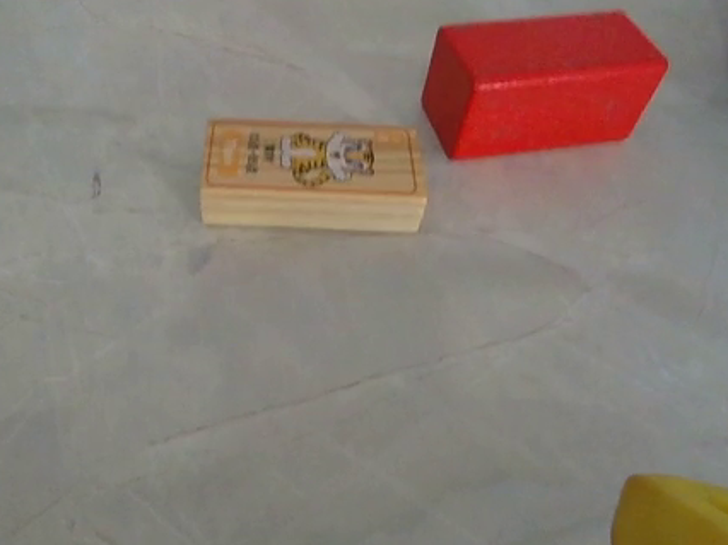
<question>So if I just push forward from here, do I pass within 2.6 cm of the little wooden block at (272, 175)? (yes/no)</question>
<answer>yes</answer>
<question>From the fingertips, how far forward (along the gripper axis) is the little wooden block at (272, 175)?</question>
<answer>103 mm</answer>
